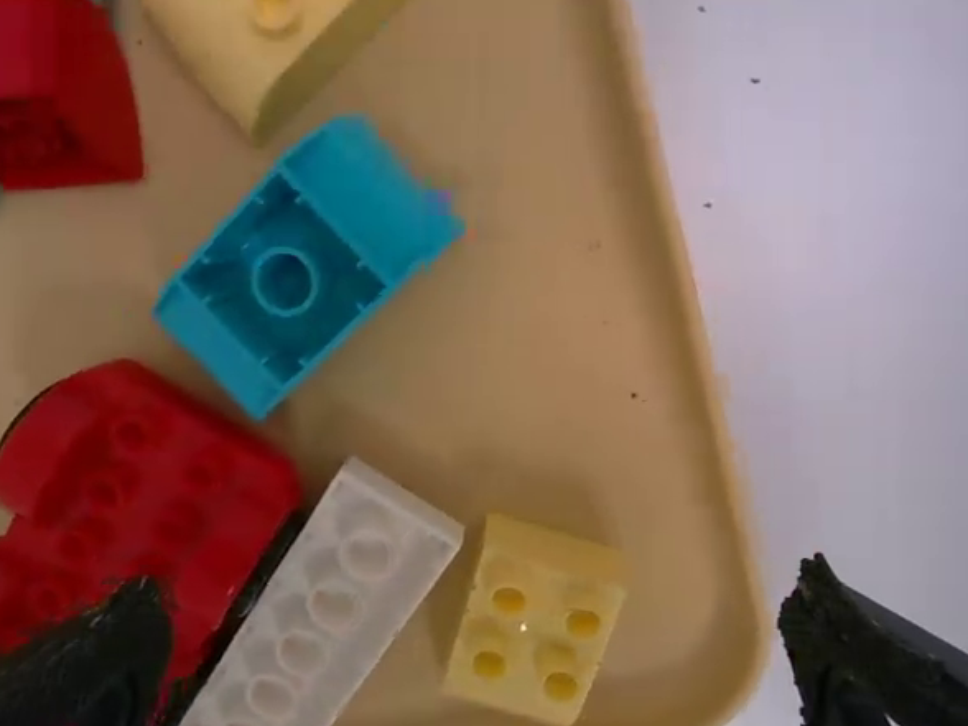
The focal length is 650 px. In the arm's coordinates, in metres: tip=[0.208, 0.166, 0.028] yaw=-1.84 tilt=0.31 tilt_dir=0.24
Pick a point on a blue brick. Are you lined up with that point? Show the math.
Blue brick: pixel (311, 259)
Where the gripper would land: (508, 476)
Gap right in the image ≈ -0.036 m
Gap up in the image ≈ 0.051 m
Image right, in the arm's axes = (cos(yaw), sin(yaw)) = (cos(-1.84), sin(-1.84)) = (-0.266, -0.964)
Image up, in the arm's axes = (-sin(yaw), cos(yaw)) = (0.964, -0.266)
Move = gap right · image right + gap up · image up = -0.036 · (-0.266, -0.964) + 0.051 · (0.964, -0.266) = (0.059, 0.021) m
Target = tip + move = (0.208, 0.166) + (0.059, 0.021) = (0.267, 0.187) m
Length of the move = √(0.059² + 0.021²) = 0.063 m
Lined up (within 0.02 m)? 0.063 ≥ 0.02, so no
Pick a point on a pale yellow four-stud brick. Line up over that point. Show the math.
Pale yellow four-stud brick: pixel (537, 623)
Where the gripper would land: (508, 476)
Gap right in the image ≈ 0.009 m
Gap up in the image ≈ -0.028 m
Image right, in the arm's axes = (cos(yaw), sin(yaw)) = (cos(-1.84), sin(-1.84)) = (-0.266, -0.964)
Image up, in the arm's axes = (-sin(yaw), cos(yaw)) = (0.964, -0.266)
Move = gap right · image right + gap up · image up = 0.009 · (-0.266, -0.964) + (-0.028) · (0.964, -0.266) = (-0.029, -0.001) m
Target = tip + move = (0.208, 0.166) + (-0.029, -0.001) = (0.179, 0.165) m
Length of the move = √((-0.029)² + (-0.001)²) = 0.029 m
Lined up before the move (within 0.02 m)? 0.029 ≥ 0.02, so no
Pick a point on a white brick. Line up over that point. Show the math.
White brick: pixel (311, 629)
Where the gripper would land: (508, 476)
Gap right in the image ≈ -0.044 m
Gap up in the image ≈ -0.035 m
Image right, in the arm's axes = (cos(yaw), sin(yaw)) = (cos(-1.84), sin(-1.84)) = (-0.266, -0.964)
Image up, in the arm's axes = (-sin(yaw), cos(yaw)) = (0.964, -0.266)
Move = gap right · image right + gap up · image up = -0.044 · (-0.266, -0.964) + (-0.035) · (0.964, -0.266) = (-0.022, 0.052) m
Target = tip + move = (0.208, 0.166) + (-0.022, 0.052) = (0.186, 0.218) m
Length of the move = √((-0.022)² + 0.052²) = 0.056 m
Lined up before the move (within 0.02 m)? 0.056 ≥ 0.02, so no
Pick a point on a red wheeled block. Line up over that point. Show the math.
Red wheeled block: pixel (124, 491)
Where the gripper would land: (508, 476)
Gap right in the image ≈ -0.081 m
Gap up in the image ≈ 0.003 m
Image right, in the arm's axes = (cos(yaw), sin(yaw)) = (cos(-1.84), sin(-1.84)) = (-0.266, -0.964)
Image up, in the arm's axes = (-sin(yaw), cos(yaw)) = (0.964, -0.266)
Move = gap right · image right + gap up · image up = -0.081 · (-0.266, -0.964) + 0.003 · (0.964, -0.266) = (0.024, 0.077) m
Target = tip + move = (0.208, 0.166) + (0.024, 0.077) = (0.232, 0.243) m
Length of the move = √(0.024² + 0.077²) = 0.081 m
Lined up before the move (within 0.02 m)? 0.081 ≥ 0.02, so no
